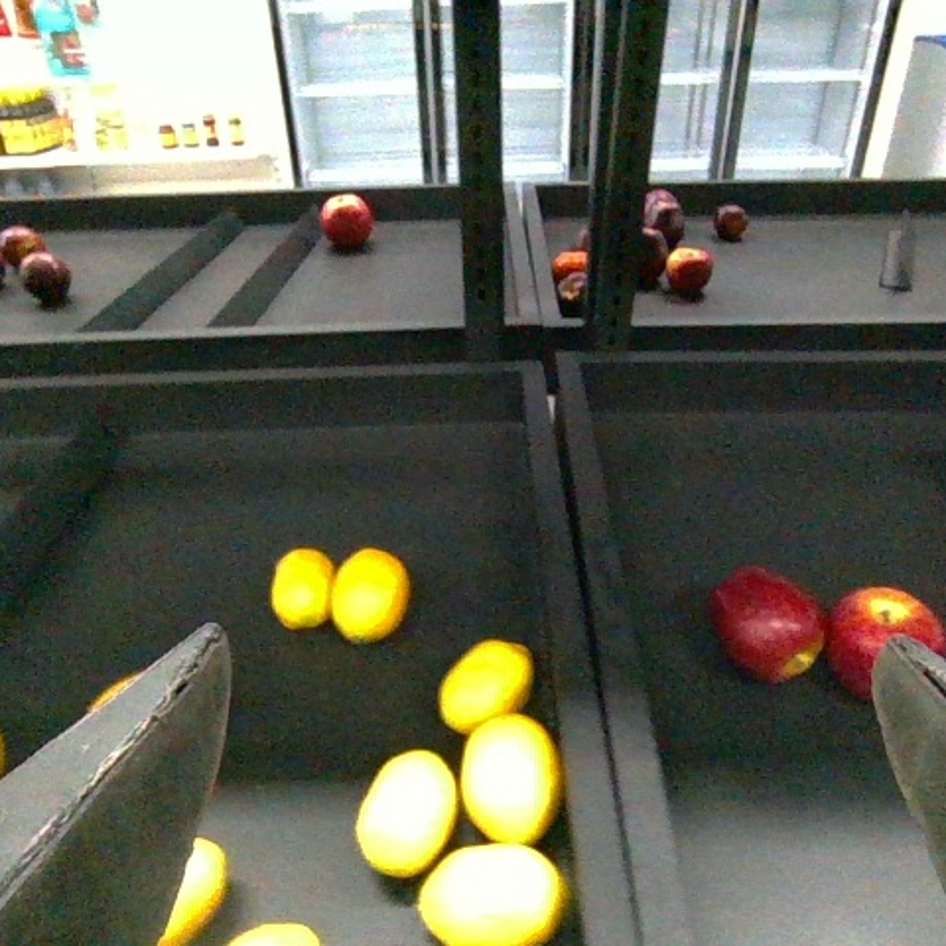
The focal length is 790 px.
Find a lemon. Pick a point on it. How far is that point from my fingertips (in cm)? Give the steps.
Where the fingertips would meet: at (549, 658), depth ≈ 10.0 cm
Lemon: at (405, 809), depth ≈ 48.5 cm
Forward = object depth - fingertip depth = 48.5 - 10.0 = 38.5 cm
Right of the fingertips ≈ -5.9 cm
Down from the fingertips ≈ 18.0 cm
Distance = sqrt(forward^2 + right^2 + down^2) = sqrt(38.5^2 + (-5.9)^2 + 18.0^2) = 42.9 cm
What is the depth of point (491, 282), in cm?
89.1
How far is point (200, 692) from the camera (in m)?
0.089
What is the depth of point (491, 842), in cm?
50.2
